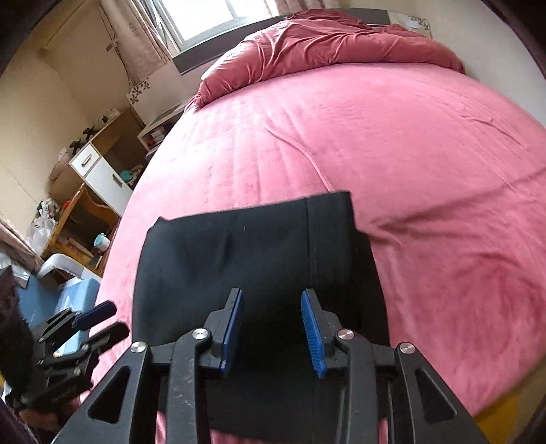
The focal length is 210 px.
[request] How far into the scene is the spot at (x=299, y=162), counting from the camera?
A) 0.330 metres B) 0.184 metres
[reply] A) 0.330 metres
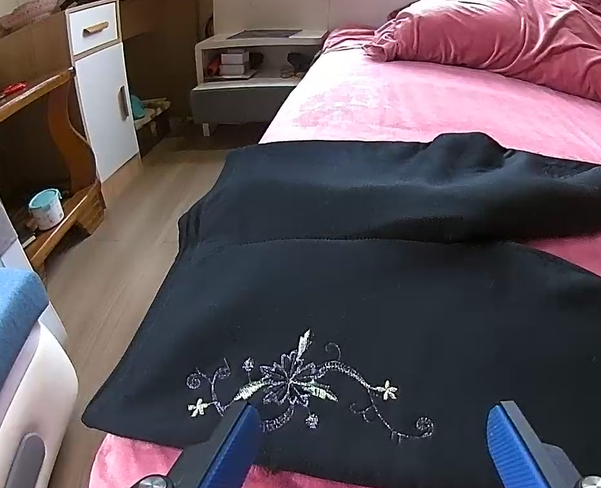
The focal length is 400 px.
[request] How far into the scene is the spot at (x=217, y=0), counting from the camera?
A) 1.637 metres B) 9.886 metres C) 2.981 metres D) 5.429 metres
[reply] A) 1.637 metres
